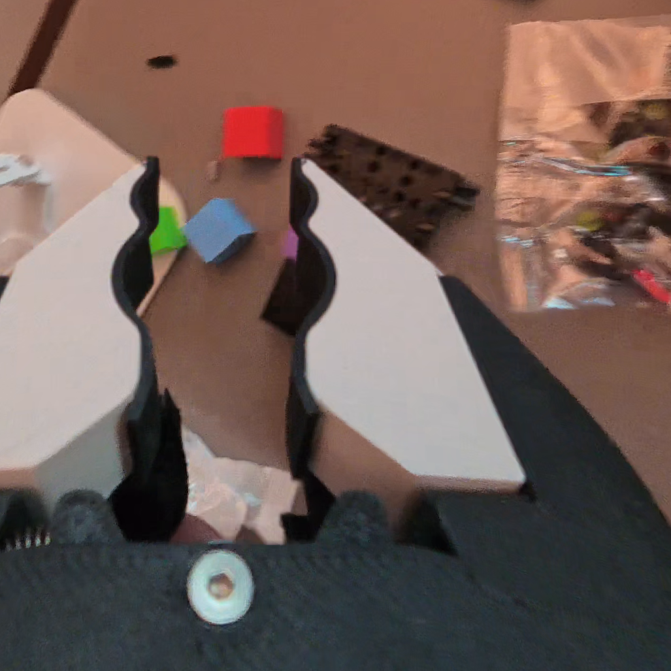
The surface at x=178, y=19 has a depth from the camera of 26.5 cm.
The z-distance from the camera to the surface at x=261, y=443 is 31.3 cm.
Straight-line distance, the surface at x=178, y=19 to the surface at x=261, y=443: 24.9 cm.
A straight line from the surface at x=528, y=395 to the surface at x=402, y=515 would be 2.4 cm long.
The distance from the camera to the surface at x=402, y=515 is 7.3 cm.
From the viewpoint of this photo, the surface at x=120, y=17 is 27.1 cm away.
